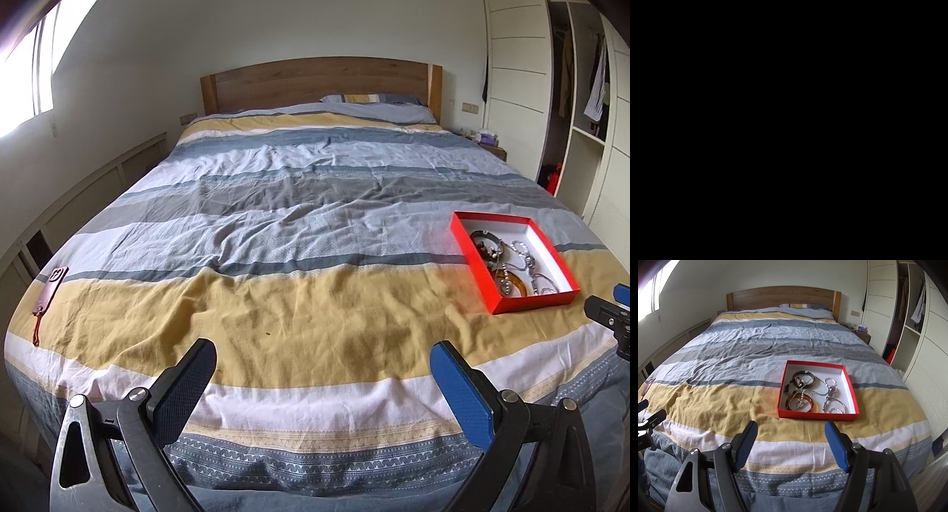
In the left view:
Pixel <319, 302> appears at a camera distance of 309 mm.
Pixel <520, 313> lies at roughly 257 mm from the camera.
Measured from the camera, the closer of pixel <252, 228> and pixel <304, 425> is pixel <304, 425>.
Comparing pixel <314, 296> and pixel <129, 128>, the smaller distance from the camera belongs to pixel <314, 296>.
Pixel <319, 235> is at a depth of 424 mm.
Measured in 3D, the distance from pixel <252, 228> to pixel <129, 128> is 1755 mm.
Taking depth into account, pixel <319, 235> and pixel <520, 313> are 341 mm apart.
